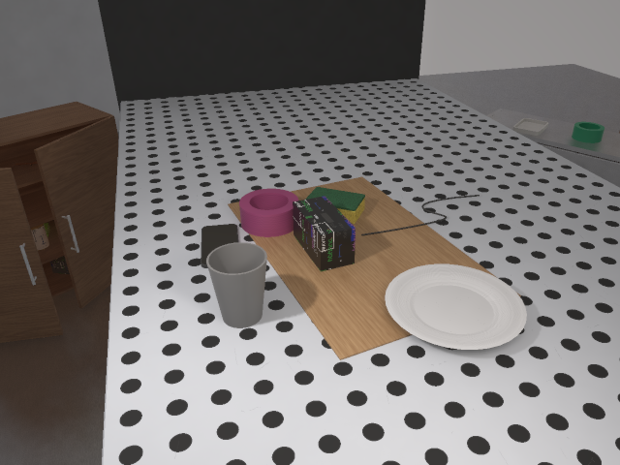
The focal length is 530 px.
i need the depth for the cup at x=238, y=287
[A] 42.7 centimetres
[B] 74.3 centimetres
B
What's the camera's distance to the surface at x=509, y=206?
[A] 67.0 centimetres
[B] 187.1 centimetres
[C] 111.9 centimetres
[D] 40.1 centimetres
C
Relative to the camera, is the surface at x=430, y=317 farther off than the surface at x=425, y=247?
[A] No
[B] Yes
A
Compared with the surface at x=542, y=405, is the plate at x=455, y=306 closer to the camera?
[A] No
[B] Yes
A
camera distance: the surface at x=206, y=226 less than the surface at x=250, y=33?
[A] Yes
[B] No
A
